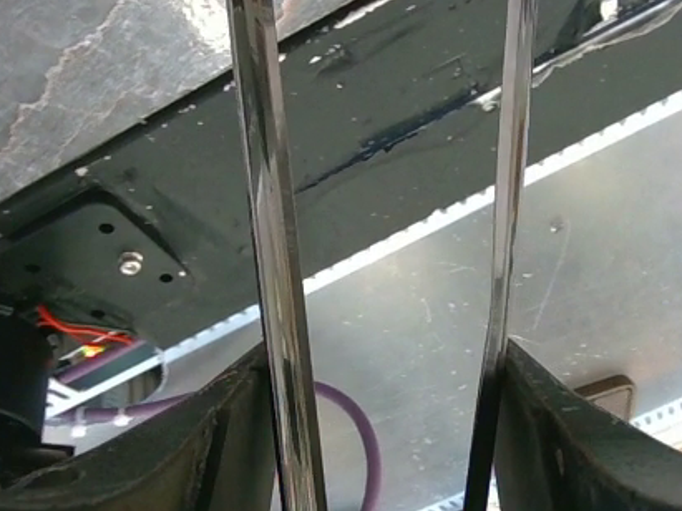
Query: How far is the surface at [248, 276] from me, looking through this camera?
Result: 13.1 in.
Query: What's the distance from my viewpoint to the surface at [576, 438]?
Result: 3.3 in.
Query: is the surface at [226, 432] closer than 5 in to the camera
(Y/N)
Result: Y.
Query: The surface at [442, 178] or the surface at [538, 12]: which one is nearer the camera?
Result: The surface at [538, 12].
Query: What depth would a depth sensor at the camera report for the surface at [460, 460]?
Result: 21.4 in.
Query: Estimate how far from the lens the surface at [644, 357] is.
Result: 19.0 in.
